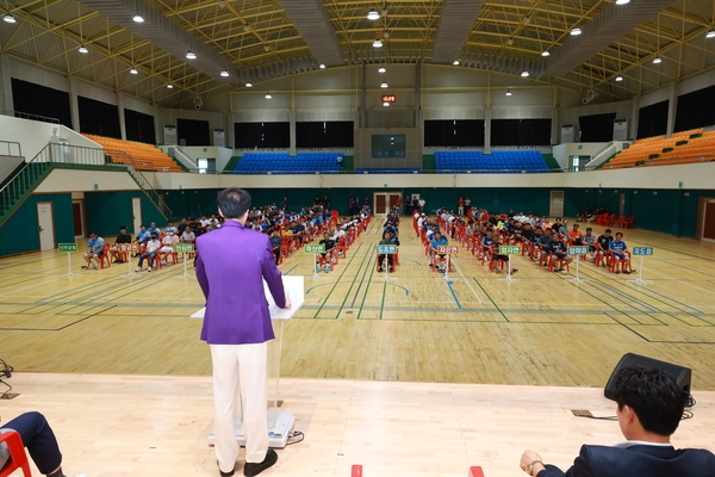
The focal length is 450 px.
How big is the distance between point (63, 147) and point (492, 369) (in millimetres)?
22410

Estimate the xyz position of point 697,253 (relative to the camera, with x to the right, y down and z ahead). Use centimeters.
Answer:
(1328, 58, 1766)

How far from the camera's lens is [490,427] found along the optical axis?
13.2ft

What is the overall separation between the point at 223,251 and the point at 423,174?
1245 inches

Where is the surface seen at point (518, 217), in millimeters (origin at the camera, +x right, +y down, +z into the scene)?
(8239, -1064, 23078)

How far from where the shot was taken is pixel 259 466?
3252 mm

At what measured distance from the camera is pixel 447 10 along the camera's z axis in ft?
65.8

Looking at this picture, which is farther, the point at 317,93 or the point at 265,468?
the point at 317,93

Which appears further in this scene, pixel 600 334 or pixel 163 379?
pixel 600 334

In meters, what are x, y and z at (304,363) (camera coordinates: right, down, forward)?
(-0.77, 1.81, 6.59)

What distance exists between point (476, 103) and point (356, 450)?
3784cm

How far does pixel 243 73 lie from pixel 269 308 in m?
33.9

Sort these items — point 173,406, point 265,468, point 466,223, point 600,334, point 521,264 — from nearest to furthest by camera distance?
point 265,468 < point 173,406 < point 600,334 < point 521,264 < point 466,223

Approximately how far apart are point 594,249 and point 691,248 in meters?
7.05

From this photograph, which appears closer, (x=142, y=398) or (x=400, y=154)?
(x=142, y=398)

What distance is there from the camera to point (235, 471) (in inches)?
131

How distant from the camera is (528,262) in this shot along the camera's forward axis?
16.0 m

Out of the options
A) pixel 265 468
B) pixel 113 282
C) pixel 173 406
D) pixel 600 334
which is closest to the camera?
pixel 265 468

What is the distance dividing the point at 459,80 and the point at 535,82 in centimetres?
620

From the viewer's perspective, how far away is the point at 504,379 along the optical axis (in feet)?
19.4

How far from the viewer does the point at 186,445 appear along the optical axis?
3.71 metres

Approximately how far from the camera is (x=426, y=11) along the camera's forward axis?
2816 cm

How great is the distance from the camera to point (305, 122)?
38844mm
